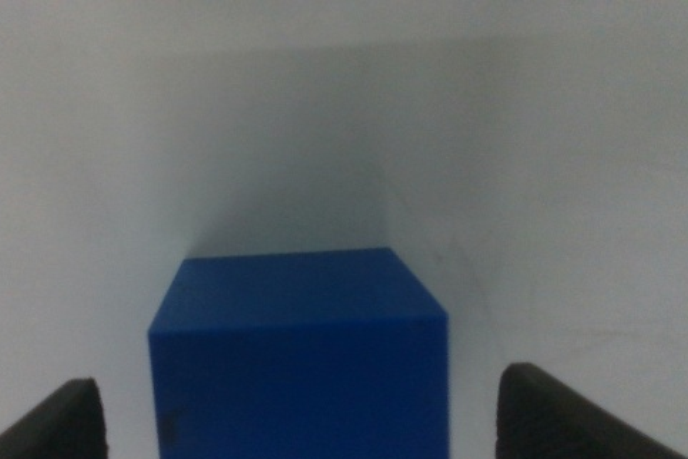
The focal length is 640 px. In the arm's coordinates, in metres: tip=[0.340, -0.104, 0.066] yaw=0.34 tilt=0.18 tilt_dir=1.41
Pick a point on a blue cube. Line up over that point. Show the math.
Blue cube: at (301, 328)
Where the gripper would land: (307, 425)
Gap right in the image ≈ -0.001 m
Gap up in the image ≈ 0.022 m
Image right, in the arm's axes = (cos(yaw), sin(yaw)) = (cos(0.34), sin(0.34)) = (0.943, 0.333)
Image up, in the arm's axes = (-sin(yaw), cos(yaw)) = (-0.333, 0.943)
Move = gap right × image right + gap up × image up = -0.001 × (0.943, 0.333) + 0.022 × (-0.333, 0.943) = (-0.008, 0.020) m
Target = tip + move = (0.340, -0.104) + (-0.008, 0.020) = (0.332, -0.084) m
Length of the move = √((-0.008)² + 0.020²) = 0.022 m
Lined up already (within 0.02 m)? 0.022 ≥ 0.02, so no
